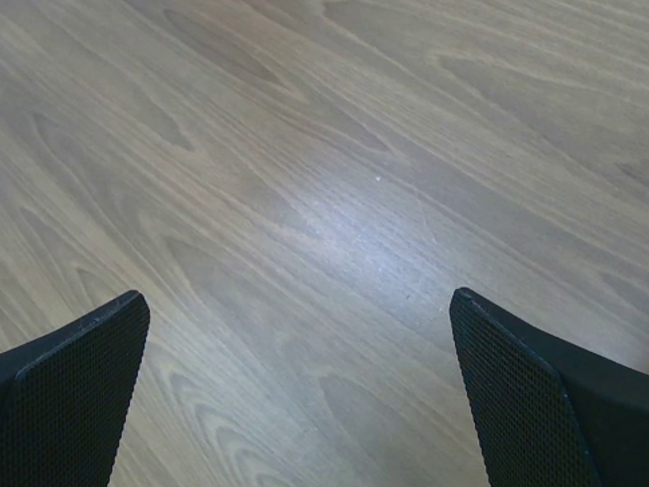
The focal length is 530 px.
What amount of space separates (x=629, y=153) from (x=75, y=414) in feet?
0.992

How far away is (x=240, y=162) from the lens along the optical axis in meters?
0.385

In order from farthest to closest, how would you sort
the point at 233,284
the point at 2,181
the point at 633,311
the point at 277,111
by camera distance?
the point at 2,181
the point at 277,111
the point at 233,284
the point at 633,311

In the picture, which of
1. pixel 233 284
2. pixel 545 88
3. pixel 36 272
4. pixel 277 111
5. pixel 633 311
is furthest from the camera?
pixel 36 272

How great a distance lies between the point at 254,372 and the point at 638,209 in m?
0.242

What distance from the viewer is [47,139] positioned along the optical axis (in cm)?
46.6

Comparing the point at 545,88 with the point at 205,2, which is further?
the point at 205,2

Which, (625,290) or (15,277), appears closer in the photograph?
(625,290)

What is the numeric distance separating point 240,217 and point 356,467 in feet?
0.590

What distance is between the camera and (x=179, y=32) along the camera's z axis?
1.461 ft

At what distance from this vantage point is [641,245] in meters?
0.278

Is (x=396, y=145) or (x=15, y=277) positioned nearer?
(x=396, y=145)

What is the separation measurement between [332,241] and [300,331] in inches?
2.39

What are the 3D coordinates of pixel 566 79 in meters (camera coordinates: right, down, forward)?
(0.147, -0.100, 0.317)

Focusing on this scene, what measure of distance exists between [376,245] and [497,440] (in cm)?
21.9

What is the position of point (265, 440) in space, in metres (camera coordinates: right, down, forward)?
(-0.036, 0.120, 0.320)

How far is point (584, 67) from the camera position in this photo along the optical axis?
0.316m

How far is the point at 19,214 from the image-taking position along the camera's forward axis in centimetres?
45.2

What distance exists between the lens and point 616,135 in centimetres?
29.8

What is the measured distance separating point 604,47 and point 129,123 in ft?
1.165

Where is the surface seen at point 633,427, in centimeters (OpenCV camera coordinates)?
(3.8, 2.2, 6.4)

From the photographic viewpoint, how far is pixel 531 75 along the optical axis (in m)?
0.326

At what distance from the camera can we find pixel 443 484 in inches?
11.04
